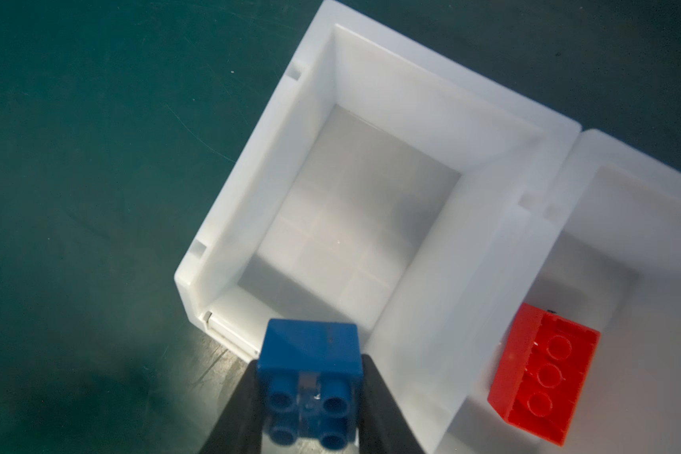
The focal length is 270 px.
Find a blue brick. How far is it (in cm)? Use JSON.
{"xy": [309, 342], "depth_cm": 8.2}
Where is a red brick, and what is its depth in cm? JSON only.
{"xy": [543, 371], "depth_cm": 15.8}
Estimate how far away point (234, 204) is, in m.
0.123
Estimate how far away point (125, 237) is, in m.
0.217
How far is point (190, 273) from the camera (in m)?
0.124
